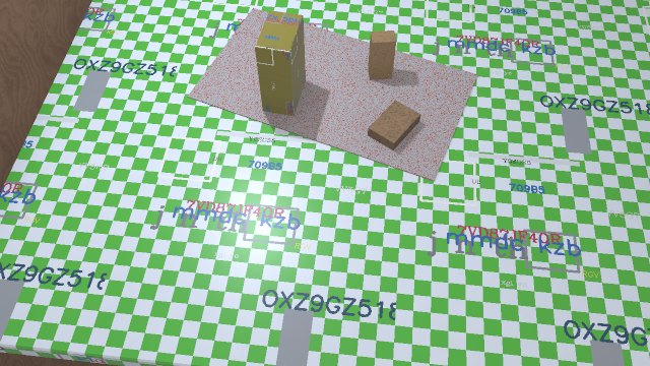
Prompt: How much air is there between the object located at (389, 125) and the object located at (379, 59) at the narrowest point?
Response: 5.7 cm

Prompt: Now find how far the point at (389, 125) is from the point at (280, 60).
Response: 17.8 cm

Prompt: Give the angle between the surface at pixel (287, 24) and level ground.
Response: 0°

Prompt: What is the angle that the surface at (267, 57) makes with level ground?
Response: 90°

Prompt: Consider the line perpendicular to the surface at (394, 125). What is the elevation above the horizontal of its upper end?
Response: 90°

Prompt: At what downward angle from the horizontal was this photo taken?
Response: 55°

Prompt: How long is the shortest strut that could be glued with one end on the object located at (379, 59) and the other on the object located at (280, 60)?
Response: 9.6 cm

